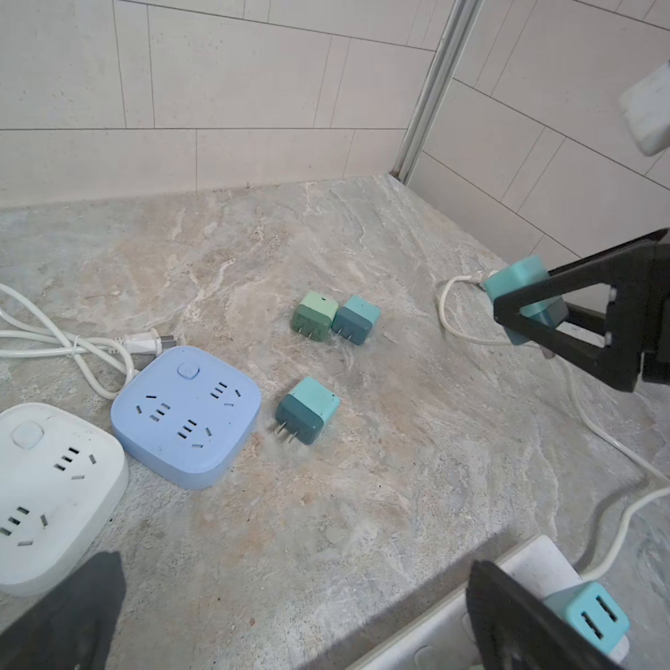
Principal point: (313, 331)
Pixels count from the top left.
Tell me the x, y and z of the white power strip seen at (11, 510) as seen from the camera, in mm, with x right, y up, z backward.
Answer: (-171, -86, -225)
From the gripper camera's point of view, where exactly is the teal-green plug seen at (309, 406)? Please answer with x, y, z in mm using the axes x right, y up, z backward.
Answer: (11, -41, -326)
